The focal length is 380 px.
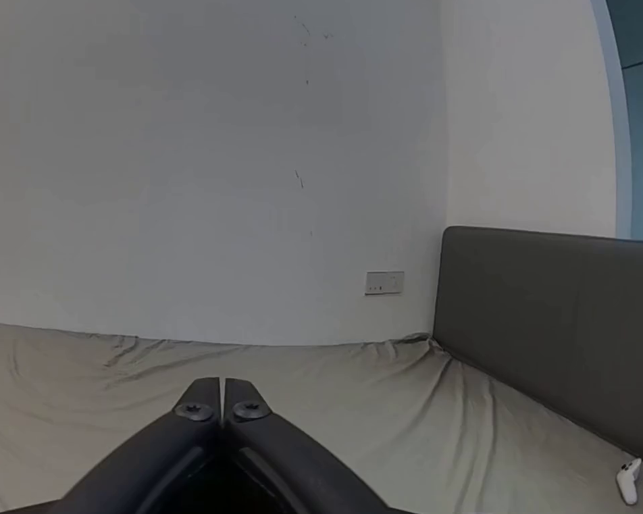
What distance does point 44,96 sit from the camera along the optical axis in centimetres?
108.0

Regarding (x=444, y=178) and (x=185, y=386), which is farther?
(x=444, y=178)

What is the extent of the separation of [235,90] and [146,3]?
51.6 cm

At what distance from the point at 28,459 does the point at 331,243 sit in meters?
1.225

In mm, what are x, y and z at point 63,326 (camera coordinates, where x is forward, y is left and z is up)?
(1216, 954, -294)

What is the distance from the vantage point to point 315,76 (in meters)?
1.406

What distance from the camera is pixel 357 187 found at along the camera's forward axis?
4.962 ft

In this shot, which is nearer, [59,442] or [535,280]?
[59,442]

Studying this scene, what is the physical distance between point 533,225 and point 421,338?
0.696 m

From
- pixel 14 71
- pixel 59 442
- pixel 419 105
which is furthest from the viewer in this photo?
pixel 419 105

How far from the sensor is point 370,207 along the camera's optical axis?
1539 millimetres

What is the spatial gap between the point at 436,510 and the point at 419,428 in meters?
0.313

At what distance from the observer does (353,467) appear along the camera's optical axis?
770 mm

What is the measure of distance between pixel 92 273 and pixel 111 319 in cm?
18.8

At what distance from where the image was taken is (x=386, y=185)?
1551mm

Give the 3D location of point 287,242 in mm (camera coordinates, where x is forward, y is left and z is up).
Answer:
(1450, 128, 56)

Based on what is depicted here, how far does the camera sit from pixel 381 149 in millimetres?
1528

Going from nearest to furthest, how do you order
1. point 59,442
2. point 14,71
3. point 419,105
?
1. point 59,442
2. point 14,71
3. point 419,105

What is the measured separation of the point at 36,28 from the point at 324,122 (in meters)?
1.236

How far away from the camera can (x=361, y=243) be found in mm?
1545

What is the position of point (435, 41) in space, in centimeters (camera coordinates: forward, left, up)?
(156.0, -57.6, 95.2)

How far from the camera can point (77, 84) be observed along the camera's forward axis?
1.118 m

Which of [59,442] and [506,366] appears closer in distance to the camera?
[59,442]
